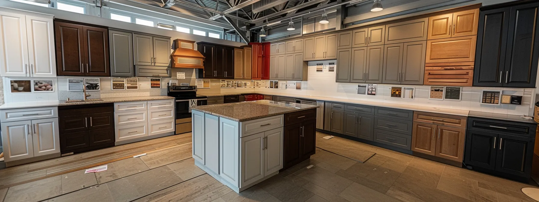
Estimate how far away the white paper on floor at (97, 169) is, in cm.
321.7
